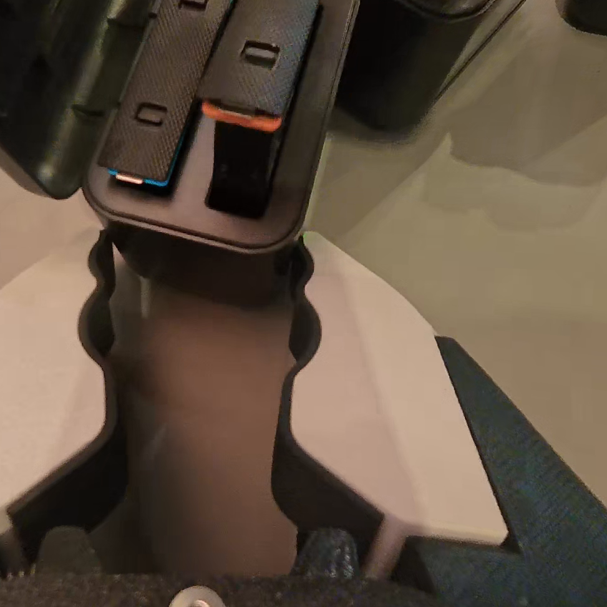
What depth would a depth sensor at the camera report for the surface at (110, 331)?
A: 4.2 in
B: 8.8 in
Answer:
A
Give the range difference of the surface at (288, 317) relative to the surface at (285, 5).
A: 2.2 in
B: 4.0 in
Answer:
A
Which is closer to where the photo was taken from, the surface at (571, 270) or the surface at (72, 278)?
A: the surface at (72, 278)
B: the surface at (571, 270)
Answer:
A
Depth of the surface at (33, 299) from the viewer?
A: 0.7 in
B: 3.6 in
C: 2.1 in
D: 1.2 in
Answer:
B
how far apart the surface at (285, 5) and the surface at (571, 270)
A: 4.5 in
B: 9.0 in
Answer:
A
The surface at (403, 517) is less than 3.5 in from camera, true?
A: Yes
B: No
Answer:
A
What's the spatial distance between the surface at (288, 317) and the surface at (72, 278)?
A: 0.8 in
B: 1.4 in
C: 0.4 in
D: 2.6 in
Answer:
D
